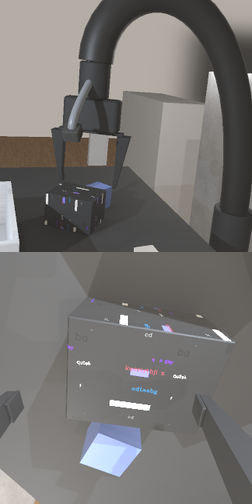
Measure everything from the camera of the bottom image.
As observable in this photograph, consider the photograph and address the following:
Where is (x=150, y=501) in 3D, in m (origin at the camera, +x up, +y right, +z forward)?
(-0.184, 0.036, 0.320)

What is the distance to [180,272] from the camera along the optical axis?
6.79 inches

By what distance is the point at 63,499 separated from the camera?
12.63 inches

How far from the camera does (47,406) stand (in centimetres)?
23.7

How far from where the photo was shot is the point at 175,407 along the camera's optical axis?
0.505 ft

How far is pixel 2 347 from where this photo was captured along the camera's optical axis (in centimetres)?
20.4

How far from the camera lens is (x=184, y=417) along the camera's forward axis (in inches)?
6.22

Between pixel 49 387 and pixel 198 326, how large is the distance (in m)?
0.156

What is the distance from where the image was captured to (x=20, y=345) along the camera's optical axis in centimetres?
20.3

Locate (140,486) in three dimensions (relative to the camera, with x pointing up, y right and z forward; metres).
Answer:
(-0.154, 0.020, 0.303)

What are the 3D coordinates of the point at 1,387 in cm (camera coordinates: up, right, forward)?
(-1.1, -13.0, 22.6)

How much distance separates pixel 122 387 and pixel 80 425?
125 mm

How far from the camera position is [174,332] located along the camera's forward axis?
0.128m

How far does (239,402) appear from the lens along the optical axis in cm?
23.2
